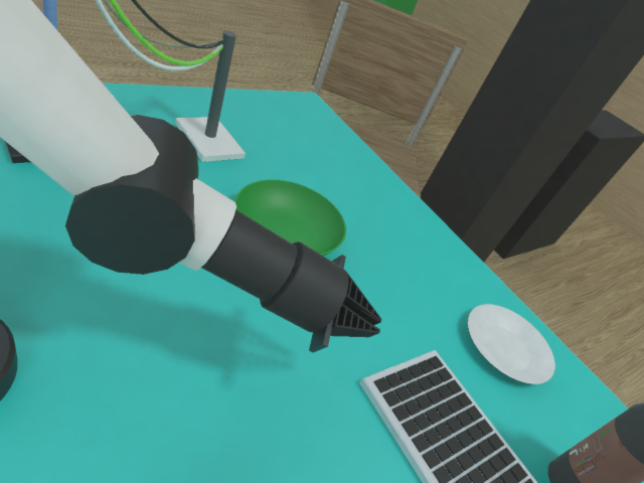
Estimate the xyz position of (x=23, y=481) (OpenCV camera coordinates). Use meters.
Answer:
(-0.249, 0.200, 0.385)

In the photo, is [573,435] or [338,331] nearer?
[338,331]

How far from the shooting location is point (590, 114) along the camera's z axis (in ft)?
5.101

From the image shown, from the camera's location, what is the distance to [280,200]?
0.763 meters

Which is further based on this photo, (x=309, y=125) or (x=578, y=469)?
(x=309, y=125)

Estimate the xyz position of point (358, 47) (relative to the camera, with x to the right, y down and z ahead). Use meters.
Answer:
(0.118, -0.624, 1.485)

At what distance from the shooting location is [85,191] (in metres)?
0.319

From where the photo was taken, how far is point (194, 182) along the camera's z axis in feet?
1.240

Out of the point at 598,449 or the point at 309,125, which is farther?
the point at 309,125

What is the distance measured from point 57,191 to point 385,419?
1.735 feet

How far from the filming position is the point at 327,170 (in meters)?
0.912

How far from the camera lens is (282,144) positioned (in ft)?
3.053

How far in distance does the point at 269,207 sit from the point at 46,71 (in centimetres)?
50.0

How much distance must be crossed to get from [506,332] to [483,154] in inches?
40.24

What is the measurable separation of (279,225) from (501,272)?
163.7cm

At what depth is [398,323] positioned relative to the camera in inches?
26.10

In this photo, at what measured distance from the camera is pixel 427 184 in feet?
5.965
